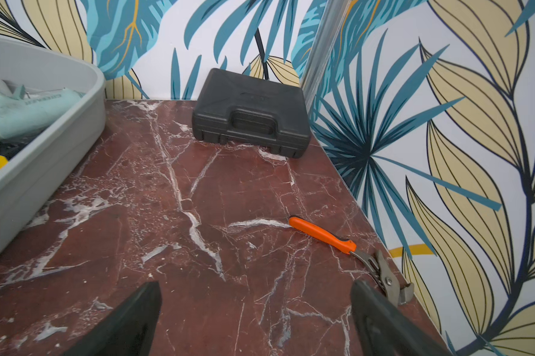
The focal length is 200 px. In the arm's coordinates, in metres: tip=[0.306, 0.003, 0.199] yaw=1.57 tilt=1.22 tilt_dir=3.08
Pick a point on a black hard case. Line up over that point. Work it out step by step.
Black hard case: at (252, 121)
Spot straight below the gripper: (227, 342)
Error right in the image ≈ 0.012 m
Error up in the image ≈ 0.321 m
Image right, in the arm's axes = (cos(yaw), sin(yaw)) = (cos(1.57), sin(1.57)) = (0.001, 1.000)
Image up, in the arm's axes = (-sin(yaw), cos(yaw)) = (-1.000, 0.001)
Move = error right · image right + error up · image up = 0.012 · (0.001, 1.000) + 0.321 · (-1.000, 0.001) = (-0.321, 0.012) m
Target = tip + move = (0.306, 0.003) + (-0.321, 0.012) = (-0.015, 0.015) m
Distance to move = √((-0.321)² + 0.012²) = 0.321 m
Already lined up (within 0.02 m)? 0.321 ≥ 0.02, so no
